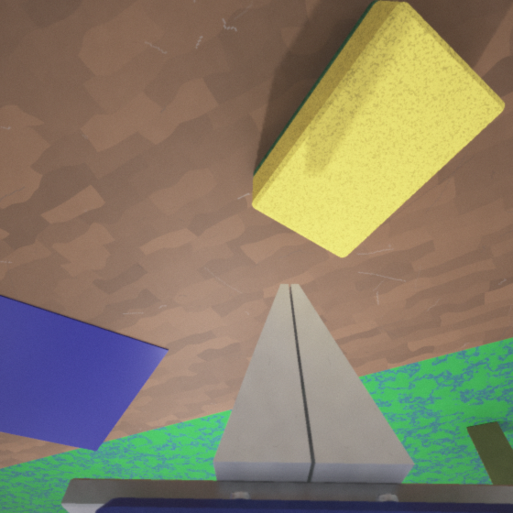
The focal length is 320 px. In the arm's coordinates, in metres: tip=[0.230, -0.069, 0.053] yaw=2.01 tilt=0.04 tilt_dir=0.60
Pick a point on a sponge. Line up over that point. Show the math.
Sponge: at (372, 129)
Where the gripper would land: (280, 213)
Gap right in the image ≈ 0.034 m
Gap up in the image ≈ 0.063 m
Image right, in the arm's axes = (cos(yaw), sin(yaw)) = (cos(2.01), sin(2.01)) = (-0.425, 0.905)
Image up, in the arm's axes = (-sin(yaw), cos(yaw)) = (-0.905, -0.425)
Move = gap right × image right + gap up × image up = 0.034 × (-0.425, 0.905) + 0.063 × (-0.905, -0.425) = (-0.071, 0.004) m
Goal = tip + move = (0.230, -0.069) + (-0.071, 0.004) = (0.159, -0.065) m
Length of the move = √((-0.071)² + 0.004²) = 0.071 m
Lined up already (within 0.02 m)? 0.071 ≥ 0.02, so no
